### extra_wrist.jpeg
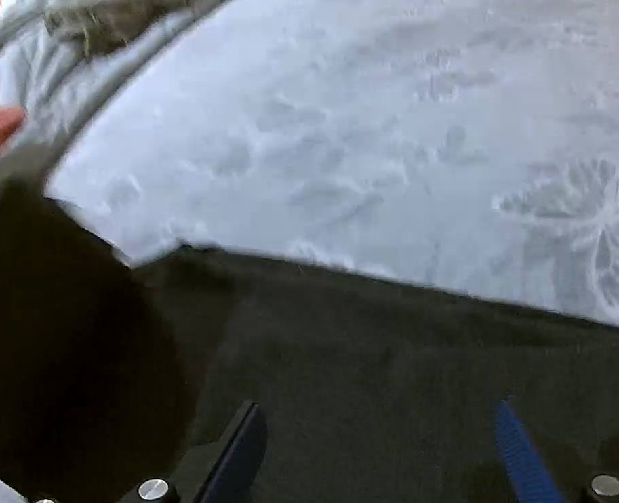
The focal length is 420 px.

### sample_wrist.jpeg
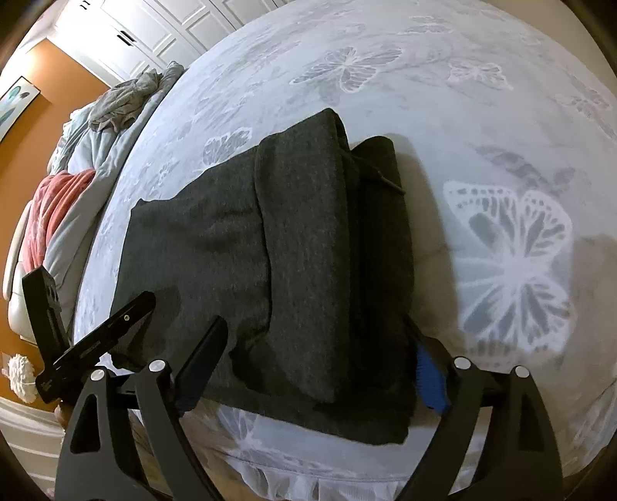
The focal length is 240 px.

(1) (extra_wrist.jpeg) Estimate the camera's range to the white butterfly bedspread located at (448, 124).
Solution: 330 millimeters
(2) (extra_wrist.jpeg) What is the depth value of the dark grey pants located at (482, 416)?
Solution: 166 millimeters
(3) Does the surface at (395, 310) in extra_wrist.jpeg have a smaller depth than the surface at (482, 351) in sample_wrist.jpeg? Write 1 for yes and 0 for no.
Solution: 0
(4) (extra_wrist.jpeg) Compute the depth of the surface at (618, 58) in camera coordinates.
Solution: 341 millimeters
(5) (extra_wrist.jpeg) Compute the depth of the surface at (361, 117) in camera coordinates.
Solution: 380 millimeters
